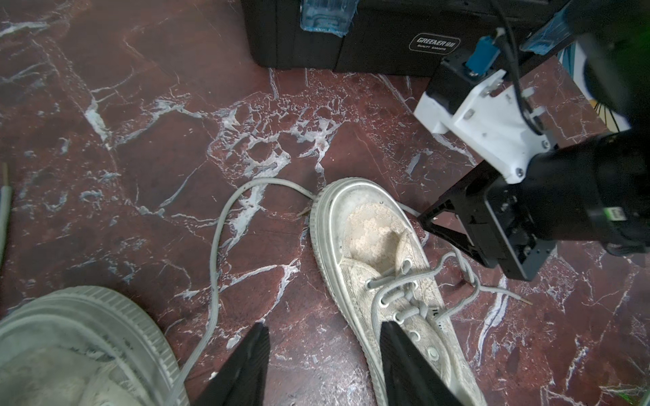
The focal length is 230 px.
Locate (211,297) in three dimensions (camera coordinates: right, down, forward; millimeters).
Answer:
(-101, 80, 205)

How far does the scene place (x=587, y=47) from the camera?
3.60 inches

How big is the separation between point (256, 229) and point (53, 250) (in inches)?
6.42

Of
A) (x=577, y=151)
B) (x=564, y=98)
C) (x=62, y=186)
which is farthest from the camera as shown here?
(x=564, y=98)

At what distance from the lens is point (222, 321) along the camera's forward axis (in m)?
0.202

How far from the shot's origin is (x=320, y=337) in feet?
0.706

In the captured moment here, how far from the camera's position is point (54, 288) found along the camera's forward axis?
0.184 metres

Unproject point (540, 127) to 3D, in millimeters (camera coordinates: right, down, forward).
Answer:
(142, -46, 149)

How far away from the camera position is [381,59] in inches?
10.77

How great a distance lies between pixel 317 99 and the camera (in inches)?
10.80

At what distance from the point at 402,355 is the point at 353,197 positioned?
134 millimetres

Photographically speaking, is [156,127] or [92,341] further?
[156,127]

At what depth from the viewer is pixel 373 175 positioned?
26.7 cm

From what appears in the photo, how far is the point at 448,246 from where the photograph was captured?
0.867ft

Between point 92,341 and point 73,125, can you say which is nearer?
point 92,341

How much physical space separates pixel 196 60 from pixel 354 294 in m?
0.284

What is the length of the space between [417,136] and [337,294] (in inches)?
8.28
